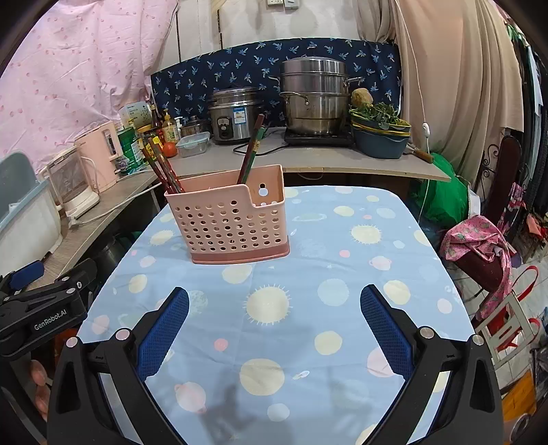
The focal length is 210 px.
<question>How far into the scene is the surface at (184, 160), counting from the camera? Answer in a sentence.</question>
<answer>The surface at (184, 160) appears at a camera distance of 0.792 metres.</answer>
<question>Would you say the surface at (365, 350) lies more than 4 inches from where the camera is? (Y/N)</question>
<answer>Y</answer>
